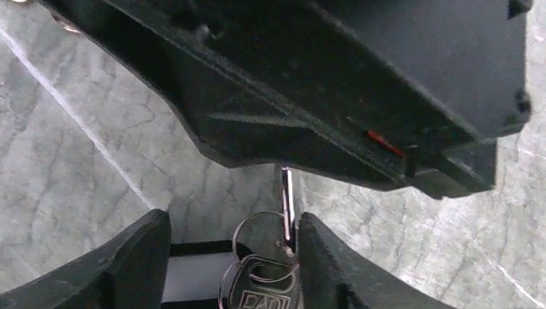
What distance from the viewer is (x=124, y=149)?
153 mm

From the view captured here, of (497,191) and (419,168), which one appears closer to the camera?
(419,168)

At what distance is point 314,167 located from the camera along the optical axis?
11.0 cm

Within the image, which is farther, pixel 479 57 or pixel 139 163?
pixel 139 163

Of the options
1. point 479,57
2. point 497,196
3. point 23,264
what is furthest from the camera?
point 497,196

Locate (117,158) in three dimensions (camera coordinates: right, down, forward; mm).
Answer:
(-52, 1, 153)

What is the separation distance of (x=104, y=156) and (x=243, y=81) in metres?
0.10

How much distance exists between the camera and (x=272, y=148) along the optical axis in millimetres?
122

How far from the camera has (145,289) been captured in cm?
11.3

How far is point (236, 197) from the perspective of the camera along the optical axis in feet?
0.51

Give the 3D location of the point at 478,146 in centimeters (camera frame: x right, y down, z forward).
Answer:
(2.7, -0.1, 6.3)

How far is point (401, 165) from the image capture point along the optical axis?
0.229 feet

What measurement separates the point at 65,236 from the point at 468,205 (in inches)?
5.39

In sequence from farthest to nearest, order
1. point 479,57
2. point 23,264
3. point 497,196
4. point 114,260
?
point 497,196 > point 23,264 > point 114,260 > point 479,57

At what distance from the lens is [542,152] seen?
0.17 meters

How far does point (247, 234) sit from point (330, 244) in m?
0.05

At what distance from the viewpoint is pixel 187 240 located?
15.2 centimetres

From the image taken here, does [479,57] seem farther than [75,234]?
No

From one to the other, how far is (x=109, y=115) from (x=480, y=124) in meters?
0.13

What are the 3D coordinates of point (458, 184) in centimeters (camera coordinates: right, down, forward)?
(2.6, 0.4, 6.7)

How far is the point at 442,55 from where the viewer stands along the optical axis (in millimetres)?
55

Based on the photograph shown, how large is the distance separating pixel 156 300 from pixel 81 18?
81 millimetres

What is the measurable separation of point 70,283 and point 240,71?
0.05m
